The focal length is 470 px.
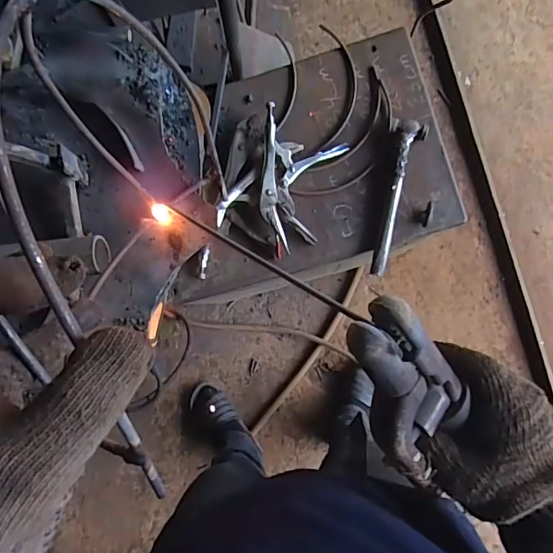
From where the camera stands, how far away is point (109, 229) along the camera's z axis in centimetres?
40.8

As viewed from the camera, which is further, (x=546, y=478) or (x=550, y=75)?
(x=550, y=75)

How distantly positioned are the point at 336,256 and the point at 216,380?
63.8cm

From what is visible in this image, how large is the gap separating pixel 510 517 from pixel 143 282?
32.2 cm

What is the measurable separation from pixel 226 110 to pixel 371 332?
617mm

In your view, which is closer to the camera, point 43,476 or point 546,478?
point 43,476

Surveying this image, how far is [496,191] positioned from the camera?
4.010 ft

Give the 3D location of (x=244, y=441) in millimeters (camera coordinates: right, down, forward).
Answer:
(-75, 389, 1101)

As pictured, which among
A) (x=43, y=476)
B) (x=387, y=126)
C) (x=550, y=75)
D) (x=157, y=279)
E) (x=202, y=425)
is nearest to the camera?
(x=43, y=476)

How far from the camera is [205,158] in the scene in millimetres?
750

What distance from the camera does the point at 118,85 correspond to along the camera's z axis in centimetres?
42.8

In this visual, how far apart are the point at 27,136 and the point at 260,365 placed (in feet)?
2.95

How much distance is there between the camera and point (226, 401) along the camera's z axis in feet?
3.93

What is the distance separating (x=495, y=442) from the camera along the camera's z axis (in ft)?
1.00

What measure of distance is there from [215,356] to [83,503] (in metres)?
0.51

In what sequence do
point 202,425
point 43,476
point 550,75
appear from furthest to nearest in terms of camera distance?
point 550,75
point 202,425
point 43,476

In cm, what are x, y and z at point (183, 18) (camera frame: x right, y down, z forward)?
(-21.3, -59.1, 106.7)

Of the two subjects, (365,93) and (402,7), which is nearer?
(365,93)

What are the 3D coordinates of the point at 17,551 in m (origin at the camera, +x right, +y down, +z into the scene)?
(-0.090, 0.095, 0.161)

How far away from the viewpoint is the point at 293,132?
0.75 m

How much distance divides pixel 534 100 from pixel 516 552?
1335 millimetres

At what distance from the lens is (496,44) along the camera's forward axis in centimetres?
133.4

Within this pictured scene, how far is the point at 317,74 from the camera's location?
0.75 m
